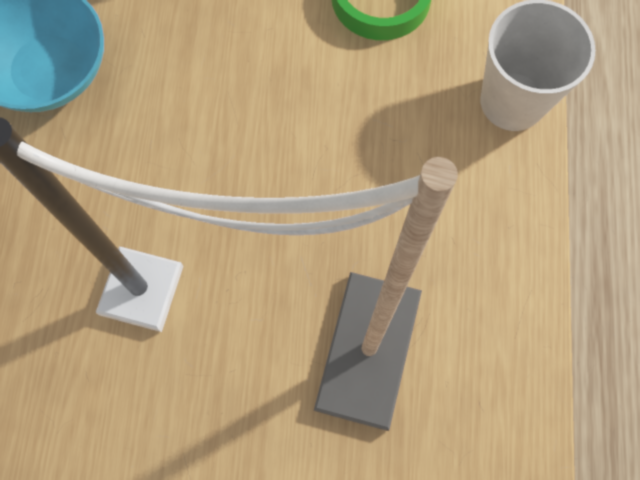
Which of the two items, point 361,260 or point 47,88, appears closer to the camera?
point 361,260

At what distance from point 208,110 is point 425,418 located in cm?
32.3

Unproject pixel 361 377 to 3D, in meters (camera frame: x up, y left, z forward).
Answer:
(-0.107, -0.032, 0.600)

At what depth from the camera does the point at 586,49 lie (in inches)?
23.85

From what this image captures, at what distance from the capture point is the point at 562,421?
1.985 ft

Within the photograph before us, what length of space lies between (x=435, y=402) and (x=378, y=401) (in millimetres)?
49

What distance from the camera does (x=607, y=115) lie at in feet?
5.34

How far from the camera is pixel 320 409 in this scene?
59.3 centimetres

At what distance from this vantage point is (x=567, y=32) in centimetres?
62.2

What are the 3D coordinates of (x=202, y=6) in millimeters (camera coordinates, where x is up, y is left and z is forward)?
(217, 109, 715)

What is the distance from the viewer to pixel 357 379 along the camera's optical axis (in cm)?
59.9

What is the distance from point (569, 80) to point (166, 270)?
363 millimetres

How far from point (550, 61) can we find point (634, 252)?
99.6 cm

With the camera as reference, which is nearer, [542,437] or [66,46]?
[542,437]

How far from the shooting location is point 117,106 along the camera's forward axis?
0.68m

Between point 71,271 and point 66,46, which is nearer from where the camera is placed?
point 71,271

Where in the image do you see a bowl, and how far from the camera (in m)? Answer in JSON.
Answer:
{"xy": [47, 52], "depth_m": 0.695}

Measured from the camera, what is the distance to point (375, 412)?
59.2 centimetres
